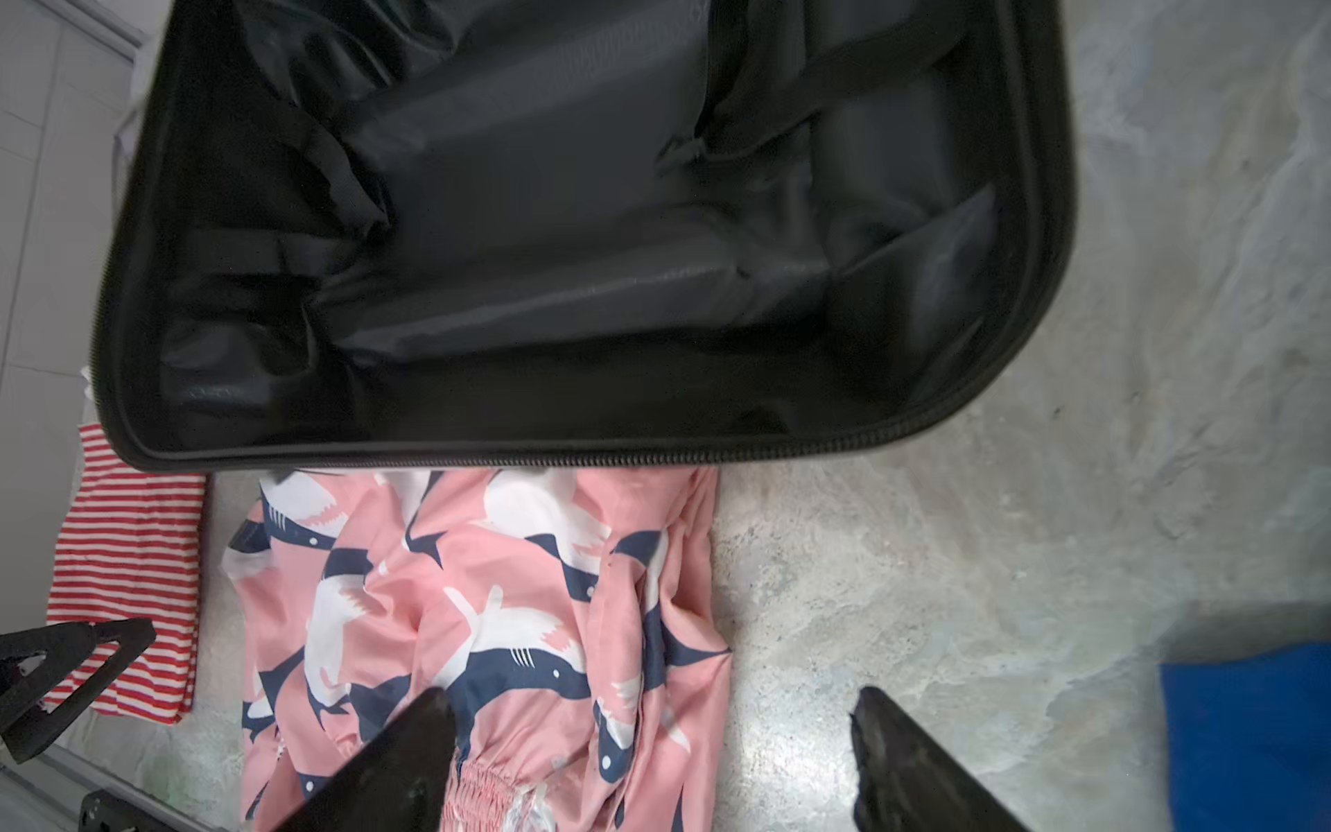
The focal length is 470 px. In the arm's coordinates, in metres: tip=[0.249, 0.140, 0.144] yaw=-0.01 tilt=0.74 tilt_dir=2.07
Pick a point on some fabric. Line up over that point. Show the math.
Fabric: pixel (520, 587)
Spot straight below the gripper: (757, 607)
Error right in the picture ~ -0.121 m
Error up in the picture ~ 0.007 m
Picture right, in the arm's axes = (cos(yaw), sin(yaw)) = (cos(-0.01), sin(-0.01)) = (1.000, -0.010)
Picture up, in the arm's axes = (-sin(yaw), cos(yaw)) = (0.010, 1.000)
Move = error right * picture right + error up * picture up = -0.121 * (1.000, -0.010) + 0.007 * (0.010, 1.000) = (-0.121, 0.008) m
New position = tip + move = (0.249, 0.140) + (-0.121, 0.008) = (0.128, 0.148) m
Distance to move = sqrt((-0.121)**2 + 0.008**2) = 0.121 m
Already lined up (within 0.02 m)? 0.121 >= 0.02, so no
